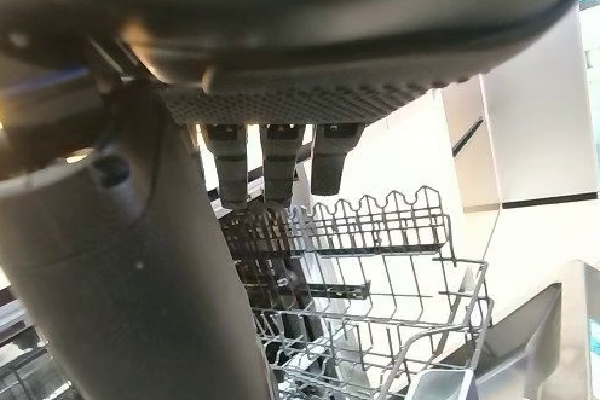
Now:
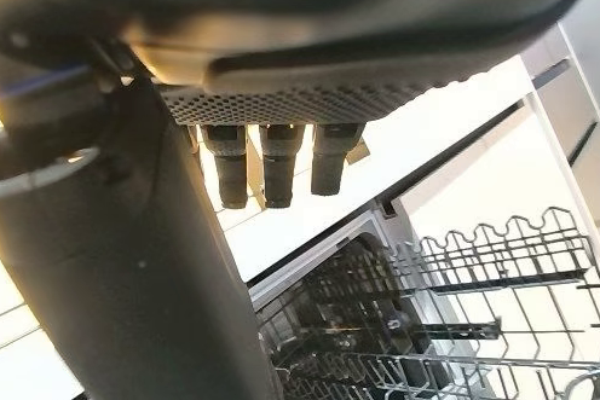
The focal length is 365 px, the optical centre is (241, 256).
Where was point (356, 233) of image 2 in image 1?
[258, 193]
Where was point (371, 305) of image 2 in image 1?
[266, 263]
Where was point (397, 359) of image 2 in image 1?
[279, 314]
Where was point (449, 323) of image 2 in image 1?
[329, 283]
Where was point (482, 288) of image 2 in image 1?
[358, 253]
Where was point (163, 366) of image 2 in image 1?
on the gripper
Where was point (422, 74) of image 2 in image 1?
on the gripper
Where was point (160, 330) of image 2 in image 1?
on the gripper
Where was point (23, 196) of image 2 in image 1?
on the gripper
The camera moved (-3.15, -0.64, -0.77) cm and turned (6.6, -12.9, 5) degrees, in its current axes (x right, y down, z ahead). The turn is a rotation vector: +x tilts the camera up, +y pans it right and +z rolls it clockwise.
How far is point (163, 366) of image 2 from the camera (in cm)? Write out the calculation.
In image 1: it moves with the camera, so can't triangulate
Depth by eye ≈ 6.2 cm
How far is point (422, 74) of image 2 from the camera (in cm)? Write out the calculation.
In image 1: it moves with the camera, so can't triangulate
Depth by eye ≈ 6.1 cm
